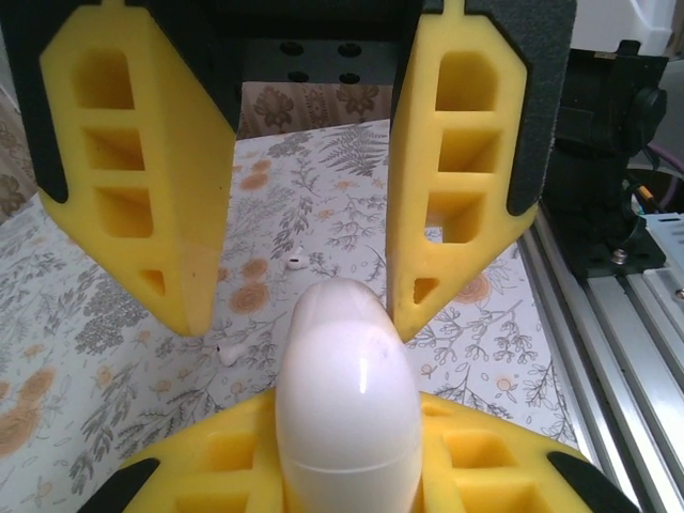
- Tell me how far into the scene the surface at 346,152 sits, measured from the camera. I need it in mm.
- 577 mm.
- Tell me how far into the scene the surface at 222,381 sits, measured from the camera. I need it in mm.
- 338 mm.
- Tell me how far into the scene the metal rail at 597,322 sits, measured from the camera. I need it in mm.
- 319 mm.
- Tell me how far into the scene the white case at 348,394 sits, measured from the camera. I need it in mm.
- 55 mm.
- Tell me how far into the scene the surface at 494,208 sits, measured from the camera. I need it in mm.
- 78 mm.
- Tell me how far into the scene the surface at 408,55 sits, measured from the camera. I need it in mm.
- 84 mm.
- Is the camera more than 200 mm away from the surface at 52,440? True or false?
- True.
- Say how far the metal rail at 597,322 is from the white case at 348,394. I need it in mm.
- 330 mm.
